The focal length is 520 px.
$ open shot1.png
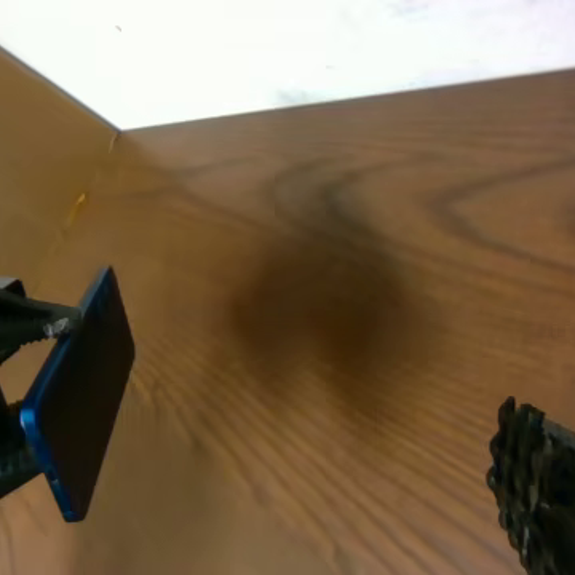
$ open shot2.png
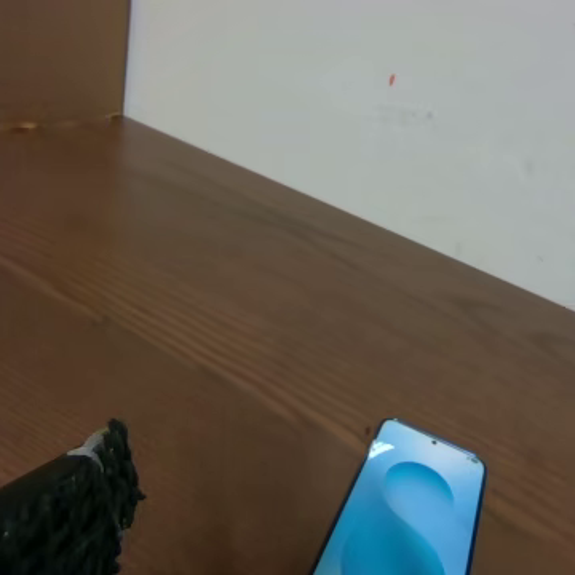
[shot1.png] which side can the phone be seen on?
left
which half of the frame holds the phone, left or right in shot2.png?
right
